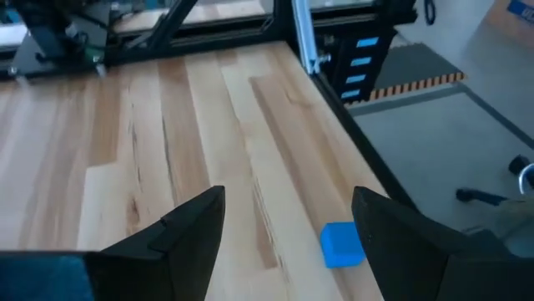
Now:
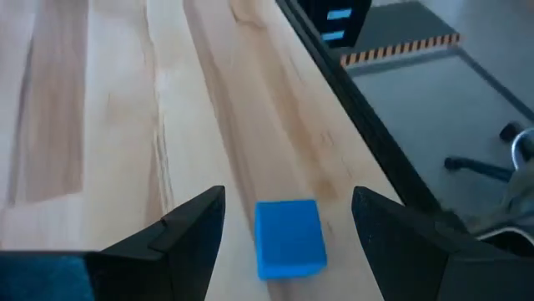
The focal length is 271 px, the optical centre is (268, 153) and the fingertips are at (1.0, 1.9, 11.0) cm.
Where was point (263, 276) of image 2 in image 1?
[328, 266]
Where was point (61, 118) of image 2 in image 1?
[193, 171]
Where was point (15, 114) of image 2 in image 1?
[166, 169]
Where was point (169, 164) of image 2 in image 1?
[265, 202]
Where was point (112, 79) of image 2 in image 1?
[218, 145]
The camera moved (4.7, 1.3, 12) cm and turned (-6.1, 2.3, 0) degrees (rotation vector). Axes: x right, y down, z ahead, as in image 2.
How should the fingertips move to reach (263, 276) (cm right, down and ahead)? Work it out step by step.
Same point in image 1: (328, 266)
Lens distortion: small
Corrected for the turn = (328, 266) rotated by (6.1, -2.3, 0) degrees = (315, 233)
Parallax in x = 315 - 263 = 52 px
Pixels from centre = 315 - 268 = 47 px
Depth = (focal length * move right - pixels from centre * move ahead) / parallax = (271 * 4.7 - 47 * 12) / 52 = (1273.7 - 564) / 52 = 709.7 / 52 = 13.6 cm
Right of the camera = (x - centre x) * depth / focal length = (263 - 268) * 13.6 / 271 = -0.3 cm
Down from the camera = (y - centre y) * depth / focal length = (276 - 153) * 13.6 / 271 = 6.2 cm
Offset = (right, down, depth) - fingertips = (-0.3, 6.2, 13.6) - (1.0, 1.9, 11.0) = (-1.3, 4.3, 2.6) cm
If I closed now, would that point be between the fingertips? no
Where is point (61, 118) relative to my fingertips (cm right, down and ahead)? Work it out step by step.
Same point in image 1: (193, 171)
Lens distortion: small
Corrected for the turn = (193, 171) rotated by (6.1, -2.3, 0) degrees = (181, 142)
Parallax in x = 181 - 61 = 120 px
Pixels from centre = 181 - 268 = -87 px
Depth = (focal length * move right - pixels from centre * move ahead) / parallax = (271 * 4.7 - (-87) * 12) / 120 = (1273.7 - (-1044)) / 120 = 2317.7 / 120 = 19.3 cm
Right of the camera ≈ -15.0 cm
Down from the camera ≈ -2.5 cm
Offset = (right, down, depth) - fingertips = (-15.0, -2.5, 19.3) - (1.0, 1.9, 11.0) = (-16.0, -4.4, 8.3) cm
If I closed now, would that point be between the fingertips? no
